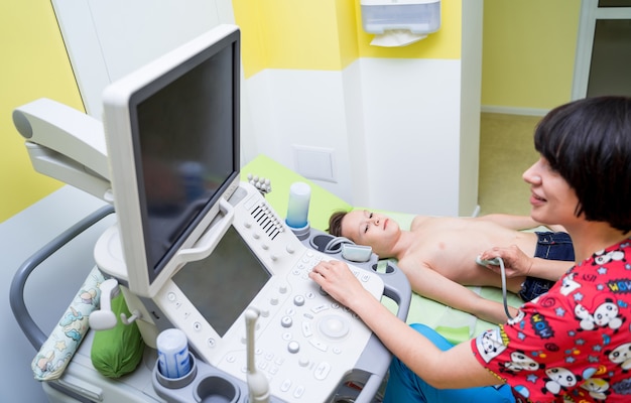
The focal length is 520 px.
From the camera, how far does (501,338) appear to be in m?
0.94

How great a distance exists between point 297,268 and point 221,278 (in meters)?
0.22

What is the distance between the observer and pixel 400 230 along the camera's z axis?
1948 millimetres

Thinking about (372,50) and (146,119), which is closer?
(146,119)

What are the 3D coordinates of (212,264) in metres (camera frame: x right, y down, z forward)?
(-0.23, 0.14, 1.15)

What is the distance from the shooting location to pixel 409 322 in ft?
5.33

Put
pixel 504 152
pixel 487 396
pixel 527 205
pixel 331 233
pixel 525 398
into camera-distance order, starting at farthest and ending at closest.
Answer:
pixel 504 152
pixel 527 205
pixel 331 233
pixel 487 396
pixel 525 398

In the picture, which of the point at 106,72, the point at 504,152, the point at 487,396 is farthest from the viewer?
the point at 504,152

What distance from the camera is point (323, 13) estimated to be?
205cm

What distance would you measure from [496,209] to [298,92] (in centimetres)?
137

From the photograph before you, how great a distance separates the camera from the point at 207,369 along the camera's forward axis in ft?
3.37

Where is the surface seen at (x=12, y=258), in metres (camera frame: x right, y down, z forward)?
(-0.82, 0.15, 1.40)

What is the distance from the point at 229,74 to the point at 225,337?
1.83 ft

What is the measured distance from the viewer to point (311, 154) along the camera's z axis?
238 centimetres

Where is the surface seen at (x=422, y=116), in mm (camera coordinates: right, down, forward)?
(469, -372, 2254)

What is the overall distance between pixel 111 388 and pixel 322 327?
0.49 meters

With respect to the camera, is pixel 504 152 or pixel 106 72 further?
pixel 504 152

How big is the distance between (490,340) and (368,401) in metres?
0.26

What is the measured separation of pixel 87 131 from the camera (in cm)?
105

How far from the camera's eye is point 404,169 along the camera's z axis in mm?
2432

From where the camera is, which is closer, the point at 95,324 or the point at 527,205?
the point at 95,324

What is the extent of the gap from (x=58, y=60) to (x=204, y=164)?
69 centimetres

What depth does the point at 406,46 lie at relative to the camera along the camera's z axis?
2.13 meters
